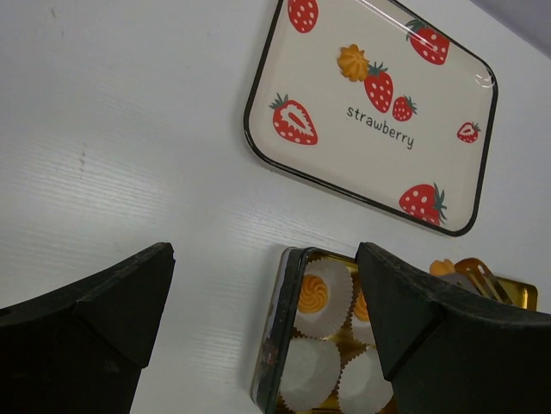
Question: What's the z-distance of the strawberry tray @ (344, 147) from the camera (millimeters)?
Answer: Roughly 402 mm.

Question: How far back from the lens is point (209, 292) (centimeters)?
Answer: Estimated at 33.7 cm.

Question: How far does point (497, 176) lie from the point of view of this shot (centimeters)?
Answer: About 50.8 cm from the camera.

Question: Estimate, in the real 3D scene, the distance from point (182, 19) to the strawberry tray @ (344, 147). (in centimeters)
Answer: The distance is about 22.1 cm.

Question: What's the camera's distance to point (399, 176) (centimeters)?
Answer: About 43.3 cm.

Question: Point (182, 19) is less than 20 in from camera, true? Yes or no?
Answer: Yes.

